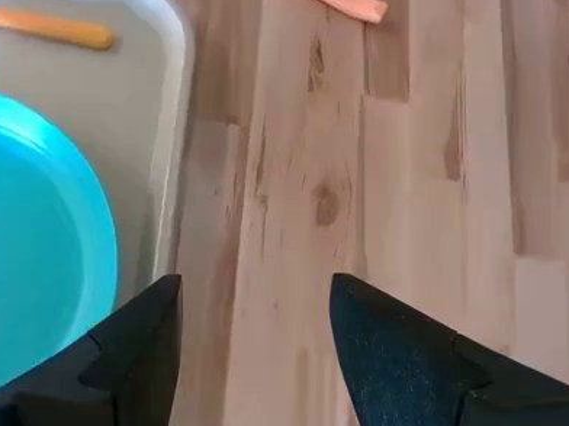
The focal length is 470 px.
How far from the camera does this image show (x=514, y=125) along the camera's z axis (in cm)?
43.9

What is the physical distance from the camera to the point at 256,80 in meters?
0.387

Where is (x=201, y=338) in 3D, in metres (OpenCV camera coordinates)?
(-0.059, 0.088, 0.326)

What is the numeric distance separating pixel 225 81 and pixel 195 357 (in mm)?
216

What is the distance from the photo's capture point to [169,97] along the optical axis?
357 millimetres

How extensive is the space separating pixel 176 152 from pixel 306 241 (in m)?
0.118

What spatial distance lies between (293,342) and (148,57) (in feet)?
0.810

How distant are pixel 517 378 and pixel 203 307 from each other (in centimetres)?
28.3

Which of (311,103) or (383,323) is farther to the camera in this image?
(311,103)

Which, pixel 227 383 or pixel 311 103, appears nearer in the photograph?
pixel 227 383

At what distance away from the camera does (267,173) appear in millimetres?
369

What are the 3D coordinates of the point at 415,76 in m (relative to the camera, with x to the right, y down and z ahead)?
(0.112, -0.119, 0.426)

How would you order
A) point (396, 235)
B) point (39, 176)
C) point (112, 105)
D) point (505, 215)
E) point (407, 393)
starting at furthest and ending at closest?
point (505, 215) → point (396, 235) → point (112, 105) → point (39, 176) → point (407, 393)

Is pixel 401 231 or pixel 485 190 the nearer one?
pixel 401 231

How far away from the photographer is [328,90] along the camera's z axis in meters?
0.401

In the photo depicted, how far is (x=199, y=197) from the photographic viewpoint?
350mm

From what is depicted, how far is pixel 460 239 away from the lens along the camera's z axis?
1.302 ft

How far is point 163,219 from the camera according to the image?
32.0 cm

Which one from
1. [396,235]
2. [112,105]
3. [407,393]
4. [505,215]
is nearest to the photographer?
[407,393]

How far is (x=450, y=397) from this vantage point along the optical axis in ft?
0.213

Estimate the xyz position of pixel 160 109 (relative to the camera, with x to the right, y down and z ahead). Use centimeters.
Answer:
(-9.7, -8.1, 35.6)

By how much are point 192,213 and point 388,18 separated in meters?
0.253

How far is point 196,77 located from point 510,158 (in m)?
0.274
